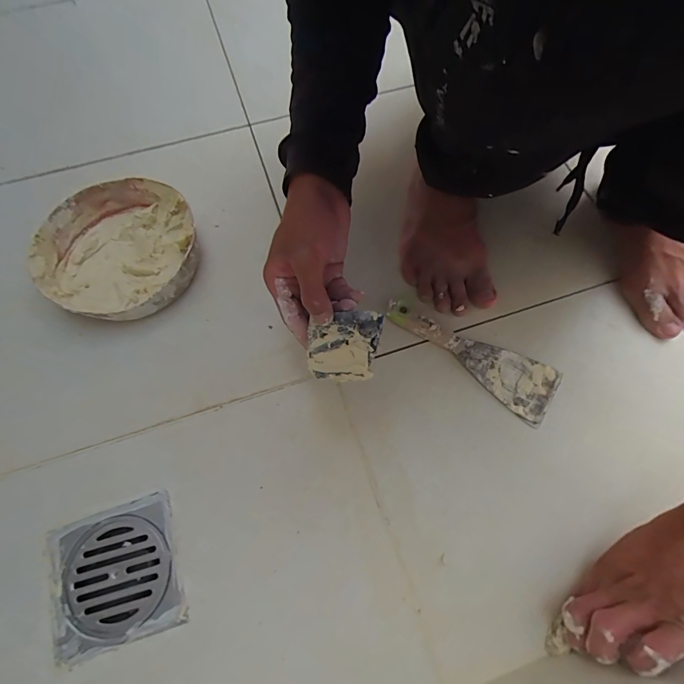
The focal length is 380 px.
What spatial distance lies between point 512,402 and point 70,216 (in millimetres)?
565

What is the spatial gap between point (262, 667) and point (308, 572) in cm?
8.3

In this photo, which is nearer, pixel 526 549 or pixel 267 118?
pixel 526 549

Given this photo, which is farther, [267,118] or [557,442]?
[267,118]

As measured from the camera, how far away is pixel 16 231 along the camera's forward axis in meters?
0.602

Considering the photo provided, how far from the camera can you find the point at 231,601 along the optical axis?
35.4 cm

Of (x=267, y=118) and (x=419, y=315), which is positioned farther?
(x=267, y=118)

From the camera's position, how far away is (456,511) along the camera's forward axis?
379mm

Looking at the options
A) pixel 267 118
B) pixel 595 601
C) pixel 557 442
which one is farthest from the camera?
pixel 267 118

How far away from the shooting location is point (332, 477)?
0.393 m

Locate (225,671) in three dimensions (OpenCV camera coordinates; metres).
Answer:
(-0.103, 0.289, 0.337)

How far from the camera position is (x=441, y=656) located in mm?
337

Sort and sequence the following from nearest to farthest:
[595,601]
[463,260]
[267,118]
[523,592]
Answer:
1. [595,601]
2. [523,592]
3. [463,260]
4. [267,118]

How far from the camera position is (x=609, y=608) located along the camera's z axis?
0.951 ft

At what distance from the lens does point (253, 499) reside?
38.2 centimetres

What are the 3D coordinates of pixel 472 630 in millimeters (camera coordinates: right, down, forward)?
(117, 258, 343)

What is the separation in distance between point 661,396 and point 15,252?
3.056 ft

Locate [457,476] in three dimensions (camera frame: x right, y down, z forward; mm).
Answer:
(116, 136, 389)

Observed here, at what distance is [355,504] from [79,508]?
0.887 feet

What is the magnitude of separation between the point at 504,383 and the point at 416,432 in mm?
111

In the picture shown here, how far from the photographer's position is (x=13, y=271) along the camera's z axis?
25.56 inches

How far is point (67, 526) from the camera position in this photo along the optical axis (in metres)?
0.372

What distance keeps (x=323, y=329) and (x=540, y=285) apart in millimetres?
314
